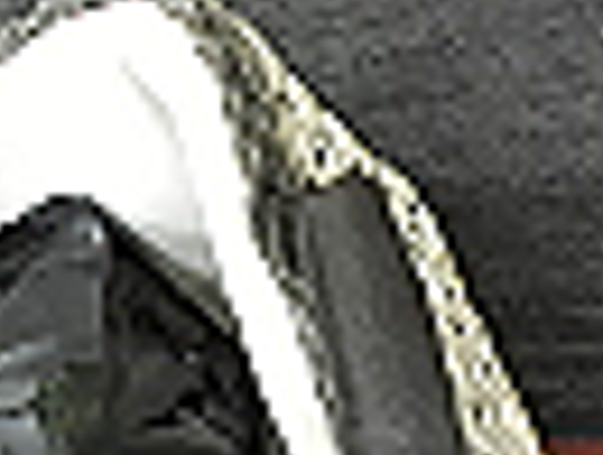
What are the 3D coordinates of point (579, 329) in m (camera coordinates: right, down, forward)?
(0.097, 0.036, 0.288)

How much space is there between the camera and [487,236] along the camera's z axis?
31.0cm

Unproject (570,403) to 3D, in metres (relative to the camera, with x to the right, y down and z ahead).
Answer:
(0.093, 0.061, 0.284)

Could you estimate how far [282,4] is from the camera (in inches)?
14.81

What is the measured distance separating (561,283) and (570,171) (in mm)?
41

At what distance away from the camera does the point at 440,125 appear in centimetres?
32.7

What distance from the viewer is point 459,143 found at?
12.70 inches

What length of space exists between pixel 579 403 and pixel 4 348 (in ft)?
0.625

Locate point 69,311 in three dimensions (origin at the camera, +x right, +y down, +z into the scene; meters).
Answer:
(-0.063, 0.022, 0.215)

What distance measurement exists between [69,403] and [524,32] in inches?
8.75

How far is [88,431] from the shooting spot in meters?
0.194

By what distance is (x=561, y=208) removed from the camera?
29.9cm

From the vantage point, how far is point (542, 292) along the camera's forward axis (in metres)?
0.296

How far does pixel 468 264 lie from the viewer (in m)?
0.312

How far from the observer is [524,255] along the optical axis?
0.302 meters

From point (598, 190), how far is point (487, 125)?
0.049 m
